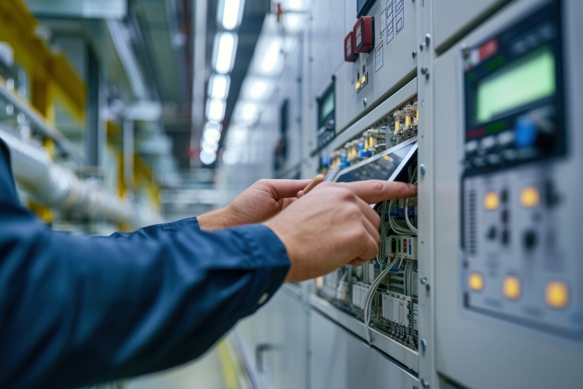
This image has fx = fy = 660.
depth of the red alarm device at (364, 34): 1.146 meters
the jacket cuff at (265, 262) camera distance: 0.816 meters
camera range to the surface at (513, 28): 0.756 meters
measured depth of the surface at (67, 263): 0.744 meters
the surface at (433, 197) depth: 0.916 meters
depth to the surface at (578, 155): 0.680 meters
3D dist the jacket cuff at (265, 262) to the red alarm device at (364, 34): 0.513 meters
